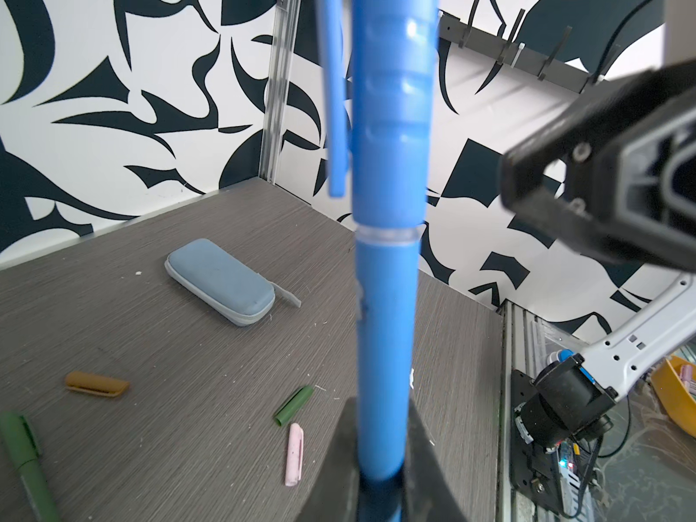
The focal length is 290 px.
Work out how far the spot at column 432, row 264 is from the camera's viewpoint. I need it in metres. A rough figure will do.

Around 0.75 metres.

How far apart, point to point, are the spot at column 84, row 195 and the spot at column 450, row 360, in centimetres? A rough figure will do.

Around 67 centimetres.

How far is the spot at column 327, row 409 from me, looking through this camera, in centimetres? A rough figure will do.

Around 41 centimetres.

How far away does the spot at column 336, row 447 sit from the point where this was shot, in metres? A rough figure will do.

Around 0.07 metres.

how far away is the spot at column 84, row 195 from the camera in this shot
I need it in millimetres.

Around 515 millimetres.

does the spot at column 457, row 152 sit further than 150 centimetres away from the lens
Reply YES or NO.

NO.

